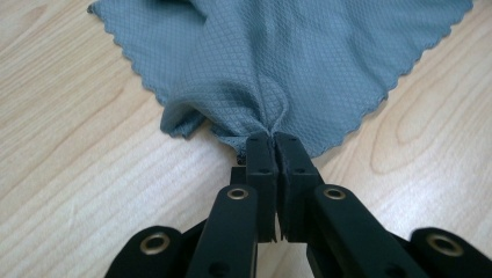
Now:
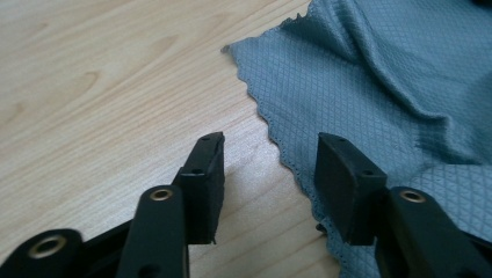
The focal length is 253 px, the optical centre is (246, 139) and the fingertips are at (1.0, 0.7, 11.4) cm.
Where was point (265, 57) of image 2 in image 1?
[126, 10]
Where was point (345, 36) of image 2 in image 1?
out of view
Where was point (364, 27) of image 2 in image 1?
out of view
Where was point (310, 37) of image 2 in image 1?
out of view
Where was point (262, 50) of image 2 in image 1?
[123, 4]
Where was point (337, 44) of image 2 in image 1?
out of view
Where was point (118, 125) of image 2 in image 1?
[2, 88]
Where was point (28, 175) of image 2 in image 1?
out of view
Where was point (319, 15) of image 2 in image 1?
out of view
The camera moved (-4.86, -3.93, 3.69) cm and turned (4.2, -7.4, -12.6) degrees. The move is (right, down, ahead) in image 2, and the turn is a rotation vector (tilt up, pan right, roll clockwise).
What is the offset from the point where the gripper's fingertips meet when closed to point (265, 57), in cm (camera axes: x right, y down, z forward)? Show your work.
In image 1: (126, 10)
Lens distortion: small
Corrected for the turn = (126, 10) rotated by (-4.2, 7.4, 12.6) degrees = (193, 20)
Disparity in x = 193 - 265 = -72 px
Pixels from centre = 193 - 246 = -53 px
Depth = (focal length × move right - pixels from centre × move ahead) / disparity = (253 × (-4.86) - (-53) × 3.69) / (-72) = (-1229.58 - (-195.57)) / (-72) = -1034.01 / (-72) = 14.4 cm
Right of the camera = (x - centre x) × depth / focal length = (265 - 246) × 14.4 / 253 = 1.1 cm
Down from the camera = (y - centre y) × depth / focal length = (57 - 139) × 14.4 / 253 = -4.7 cm
Offset = (right, down, depth) - fingertips = (1.1, -4.7, 14.4) - (1.0, 0.7, 11.4) = (0.1, -5.4, 3.0) cm
Between the fingers? no
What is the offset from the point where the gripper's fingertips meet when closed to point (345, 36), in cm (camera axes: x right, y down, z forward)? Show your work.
In image 1: out of view, so can't triangulate
Estimated depth ≈ 13.3 cm
Right of the camera = (x - centre x) × depth / focal length = (345 - 246) × 13.3 / 253 = 5.2 cm
Down from the camera = (y - centre y) × depth / focal length = (36 - 139) × 13.3 / 253 = -5.4 cm
Offset = (right, down, depth) - fingertips = (5.2, -5.4, 13.3) - (1.0, 0.7, 11.4) = (4.2, -6.1, 1.9) cm
Between the fingers? no
